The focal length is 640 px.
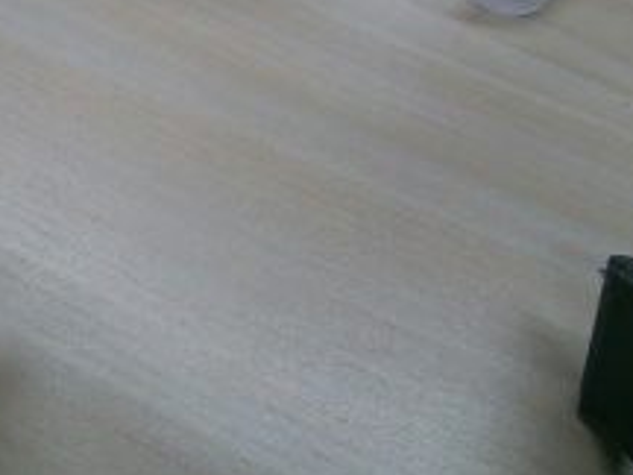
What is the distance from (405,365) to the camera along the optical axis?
10.4cm

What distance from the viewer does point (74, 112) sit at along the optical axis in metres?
0.117

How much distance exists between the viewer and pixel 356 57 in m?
0.131

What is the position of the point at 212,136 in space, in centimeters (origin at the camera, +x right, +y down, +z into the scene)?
(-2.0, -1.9, 11.8)

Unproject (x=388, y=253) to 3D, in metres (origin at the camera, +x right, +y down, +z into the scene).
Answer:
(0.012, 0.003, 0.113)

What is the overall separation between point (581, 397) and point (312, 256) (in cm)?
4.6

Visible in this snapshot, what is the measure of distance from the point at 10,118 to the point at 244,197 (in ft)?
0.157

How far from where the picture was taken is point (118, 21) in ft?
0.419

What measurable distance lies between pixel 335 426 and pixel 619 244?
6.0cm

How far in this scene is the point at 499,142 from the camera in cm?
12.6

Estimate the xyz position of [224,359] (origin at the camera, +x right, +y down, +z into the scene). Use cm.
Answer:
(-1.5, 1.9, 10.0)

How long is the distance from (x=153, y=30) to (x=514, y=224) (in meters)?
0.079

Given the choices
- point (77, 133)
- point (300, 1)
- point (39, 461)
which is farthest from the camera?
point (300, 1)

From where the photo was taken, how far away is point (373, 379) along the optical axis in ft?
0.336

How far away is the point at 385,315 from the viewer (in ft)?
0.353

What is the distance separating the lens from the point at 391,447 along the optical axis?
0.098 m

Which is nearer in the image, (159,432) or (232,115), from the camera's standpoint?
(159,432)

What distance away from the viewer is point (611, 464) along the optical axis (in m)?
0.102

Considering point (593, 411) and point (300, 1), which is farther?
point (300, 1)

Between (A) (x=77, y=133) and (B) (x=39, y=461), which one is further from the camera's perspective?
(A) (x=77, y=133)

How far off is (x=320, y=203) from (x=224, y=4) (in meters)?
0.051

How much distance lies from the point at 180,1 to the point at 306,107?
0.038m

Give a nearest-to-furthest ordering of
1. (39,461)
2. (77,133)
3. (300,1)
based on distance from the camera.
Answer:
(39,461), (77,133), (300,1)
